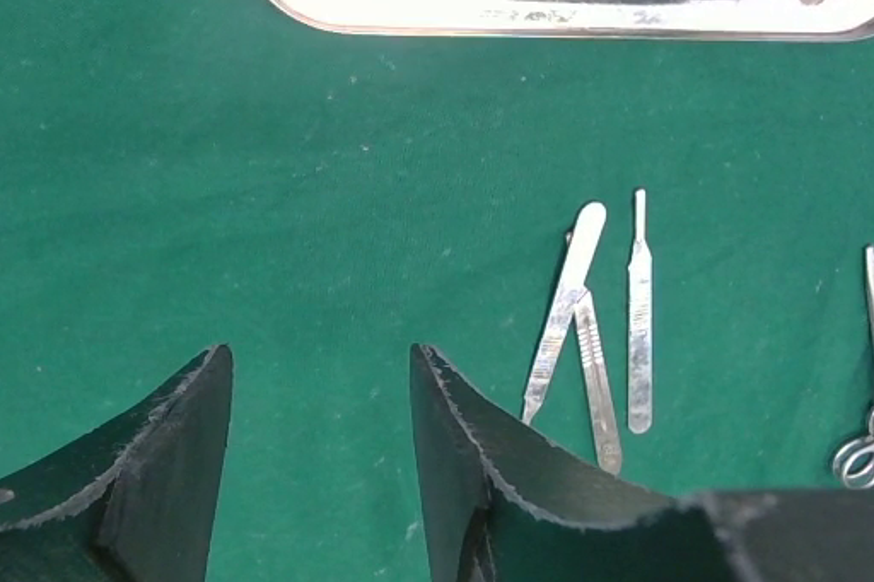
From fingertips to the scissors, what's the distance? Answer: 13.5 in
